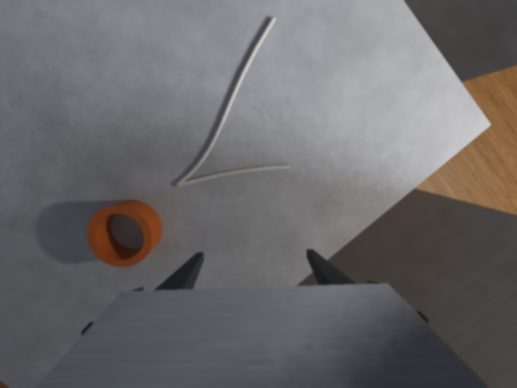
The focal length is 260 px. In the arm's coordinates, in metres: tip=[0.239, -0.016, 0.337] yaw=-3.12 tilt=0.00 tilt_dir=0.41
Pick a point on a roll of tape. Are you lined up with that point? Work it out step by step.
Roll of tape: pixel (109, 243)
Spot straight below the gripper: (253, 187)
Offset right in the picture: about -0.245 m
Offset up in the picture: about -0.085 m
Picture right, in the arm's axes = (cos(yaw), sin(yaw)) = (cos(-3.12), sin(-3.12)) = (-1.000, -0.022)
Picture up, in the arm's axes = (-sin(yaw), cos(yaw)) = (0.022, -1.000)
Move = offset right * picture right + offset up * picture up = -0.245 * (-1.000, -0.022) + (-0.085) * (0.022, -1.000) = (0.243, 0.090) m
Goal = tip + move = (0.239, -0.016) + (0.243, 0.090) = (0.482, 0.074) m
Length of the move = sqrt(0.243^2 + 0.090^2) = 0.259 m
Lined up (within 0.02 m)? 0.259 >= 0.02, so no
